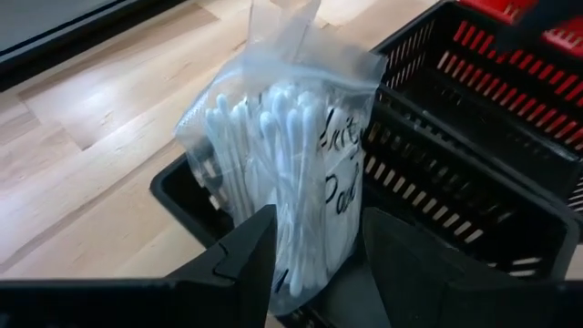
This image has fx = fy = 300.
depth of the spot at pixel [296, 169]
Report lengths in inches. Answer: 4.2 inches
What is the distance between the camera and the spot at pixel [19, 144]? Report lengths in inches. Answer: 8.0 inches
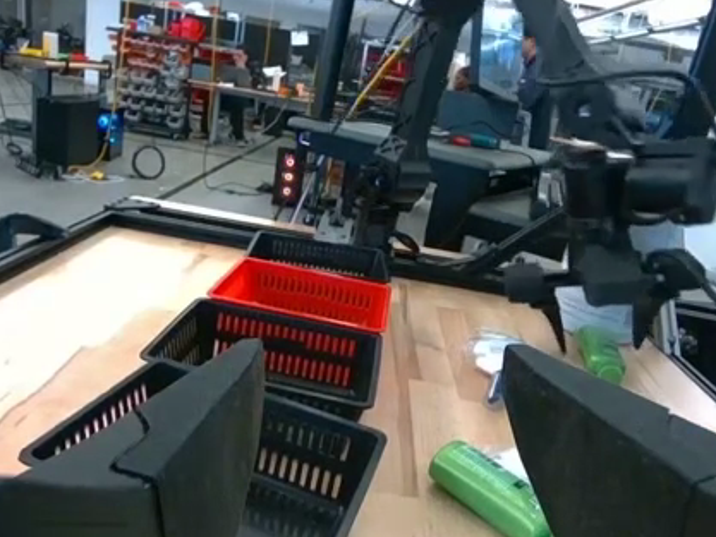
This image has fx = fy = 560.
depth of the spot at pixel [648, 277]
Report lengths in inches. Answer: 18.8 inches
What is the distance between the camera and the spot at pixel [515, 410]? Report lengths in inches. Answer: 4.0 inches
